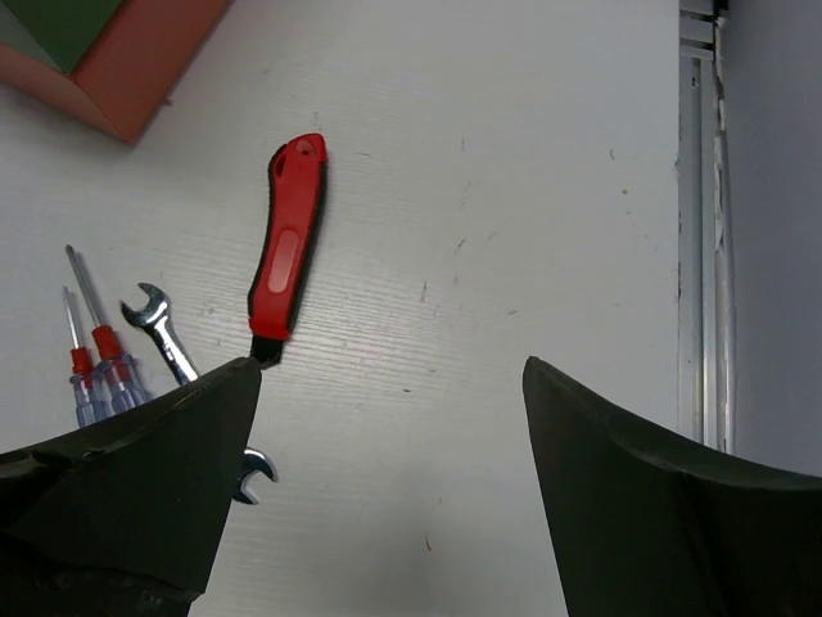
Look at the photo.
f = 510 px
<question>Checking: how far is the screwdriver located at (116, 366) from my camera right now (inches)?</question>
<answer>12.3 inches.</answer>
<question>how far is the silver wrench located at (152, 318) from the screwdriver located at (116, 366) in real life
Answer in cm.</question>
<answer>3.7 centimetres.</answer>
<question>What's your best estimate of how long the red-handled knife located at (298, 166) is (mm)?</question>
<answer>158 millimetres.</answer>
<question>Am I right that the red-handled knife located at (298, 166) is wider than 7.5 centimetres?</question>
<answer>No.</answer>
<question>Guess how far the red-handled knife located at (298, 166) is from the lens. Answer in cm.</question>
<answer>33.6 centimetres.</answer>
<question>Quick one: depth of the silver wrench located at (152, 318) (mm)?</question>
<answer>326 millimetres.</answer>
